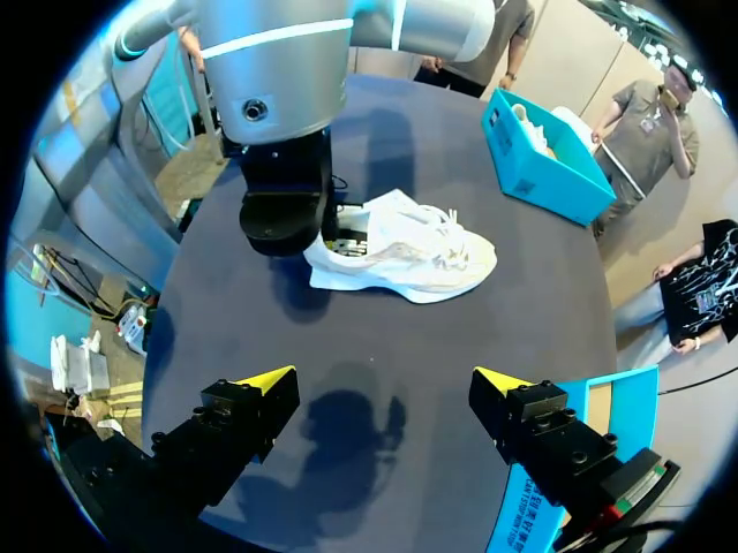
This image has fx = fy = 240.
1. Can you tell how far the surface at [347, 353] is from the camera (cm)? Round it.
The camera is 32 centimetres from the surface at [347, 353].
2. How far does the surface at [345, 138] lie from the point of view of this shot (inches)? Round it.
It's roughly 19 inches from the lens.
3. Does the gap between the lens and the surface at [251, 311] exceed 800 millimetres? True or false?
False
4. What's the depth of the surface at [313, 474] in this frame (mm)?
It's roughly 245 millimetres from the lens.
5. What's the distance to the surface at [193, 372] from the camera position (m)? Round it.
The surface at [193, 372] sits about 0.27 metres away.
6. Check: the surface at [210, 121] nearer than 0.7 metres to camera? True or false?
False
